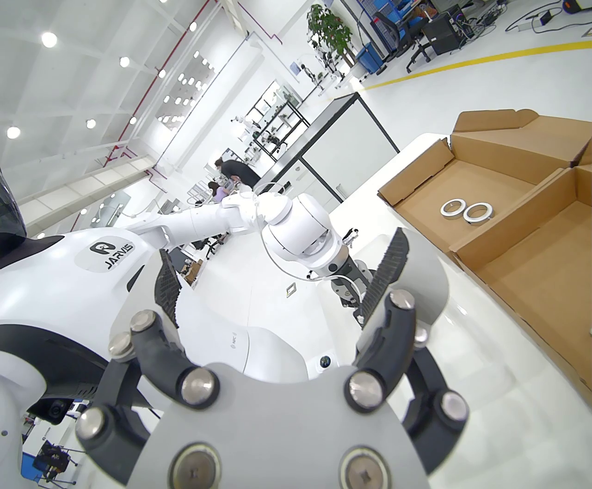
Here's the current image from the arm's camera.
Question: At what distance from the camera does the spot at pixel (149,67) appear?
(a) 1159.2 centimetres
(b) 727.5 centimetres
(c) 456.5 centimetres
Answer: c

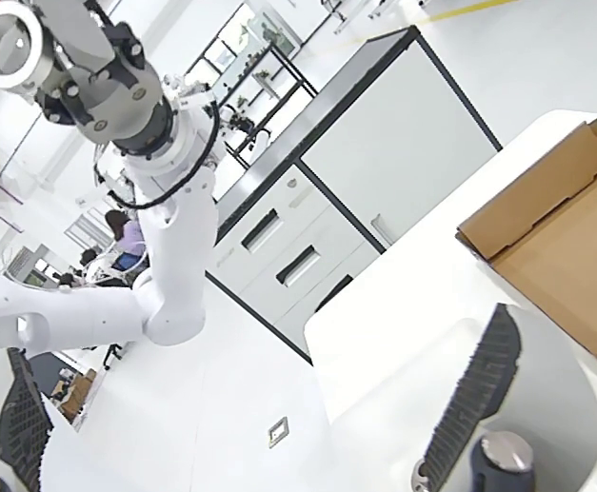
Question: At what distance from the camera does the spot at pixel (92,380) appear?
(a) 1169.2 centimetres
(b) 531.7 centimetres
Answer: b

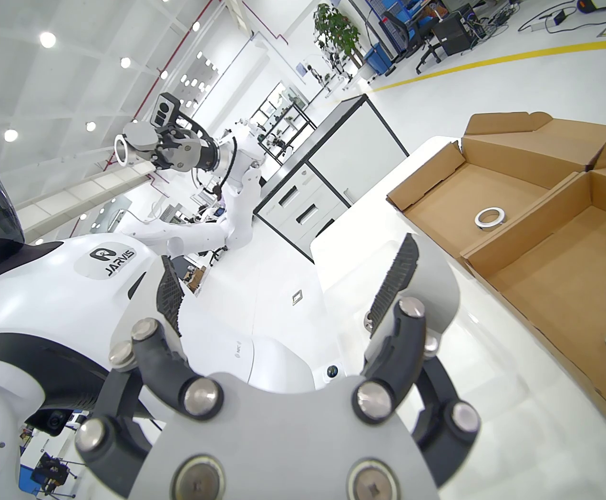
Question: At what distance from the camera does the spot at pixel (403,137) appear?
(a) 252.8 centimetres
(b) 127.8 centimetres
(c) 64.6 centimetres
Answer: a

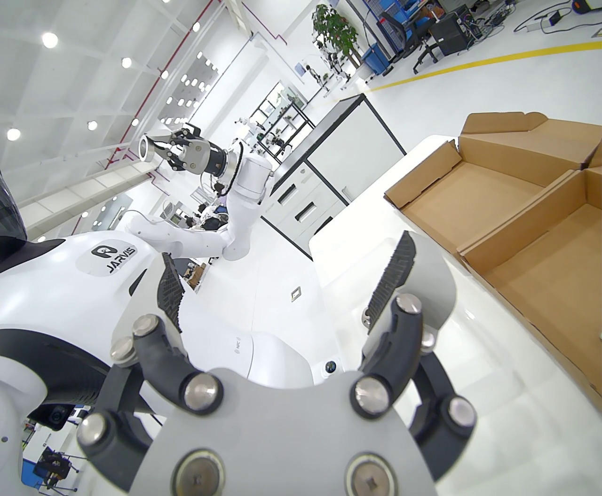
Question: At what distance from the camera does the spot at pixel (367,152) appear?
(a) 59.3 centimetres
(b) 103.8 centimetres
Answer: b

